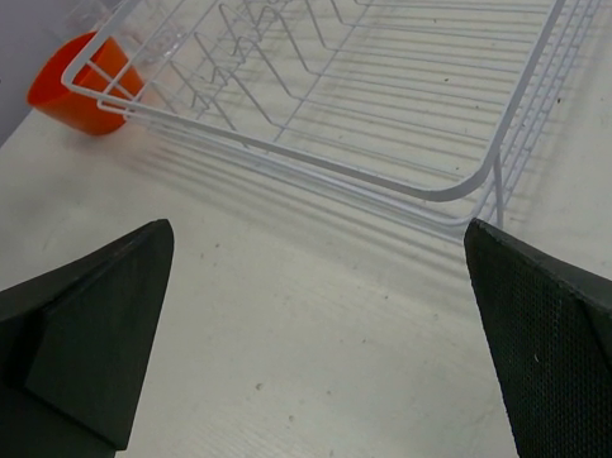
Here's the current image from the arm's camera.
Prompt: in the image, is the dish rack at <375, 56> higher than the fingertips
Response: yes

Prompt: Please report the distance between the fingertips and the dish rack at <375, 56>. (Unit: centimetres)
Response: 32.0

